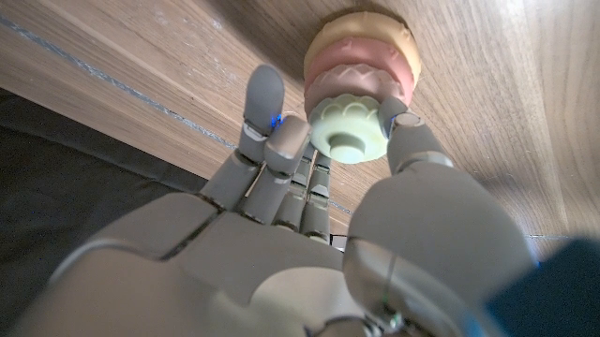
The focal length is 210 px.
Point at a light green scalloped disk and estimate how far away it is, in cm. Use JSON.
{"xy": [349, 139], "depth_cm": 13.0}
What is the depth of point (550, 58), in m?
0.141
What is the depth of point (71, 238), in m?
0.387
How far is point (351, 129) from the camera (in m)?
0.128
